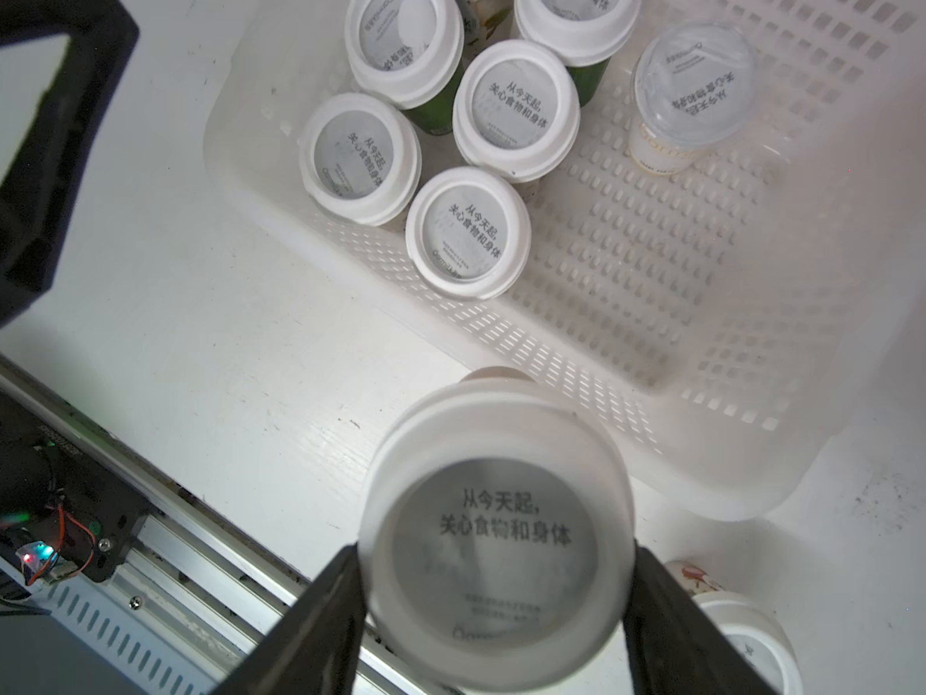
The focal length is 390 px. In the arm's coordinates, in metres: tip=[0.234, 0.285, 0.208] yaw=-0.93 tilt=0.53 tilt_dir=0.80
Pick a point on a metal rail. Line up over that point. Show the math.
Metal rail: at (190, 552)
Where the gripper would land: (488, 567)
Gap right in the picture: about -0.262 m
Gap up in the picture: about -0.093 m (measured parallel to the ground, though from here the point appears above the landing spot)
Picture right, in the arm's axes = (cos(yaw), sin(yaw)) = (cos(-0.93), sin(-0.93)) = (0.598, -0.802)
Picture up, in the arm's axes = (-sin(yaw), cos(yaw)) = (0.802, 0.598)
Move = gap right * picture right + gap up * picture up = -0.262 * (0.598, -0.802) + (-0.093) * (0.802, 0.598) = (-0.231, 0.155) m
Target = tip + move = (0.234, 0.285) + (-0.231, 0.155) = (0.003, 0.440) m
Distance to move = sqrt((-0.231)^2 + 0.155^2) = 0.278 m
Already lined up (within 0.02 m)? 0.278 >= 0.02, so no
